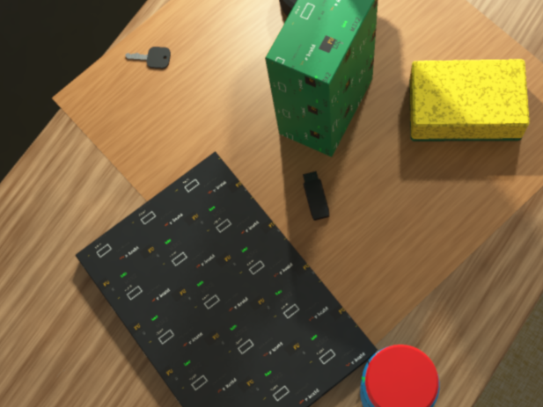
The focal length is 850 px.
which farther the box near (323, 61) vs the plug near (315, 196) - the plug
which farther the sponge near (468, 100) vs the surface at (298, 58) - the sponge near (468, 100)
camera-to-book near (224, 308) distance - 0.78 metres
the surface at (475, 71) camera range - 0.82 metres
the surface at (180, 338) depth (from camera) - 0.78 metres
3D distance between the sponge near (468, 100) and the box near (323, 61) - 0.18 metres
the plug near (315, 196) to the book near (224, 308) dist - 0.14 metres
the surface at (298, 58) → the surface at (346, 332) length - 0.25 metres
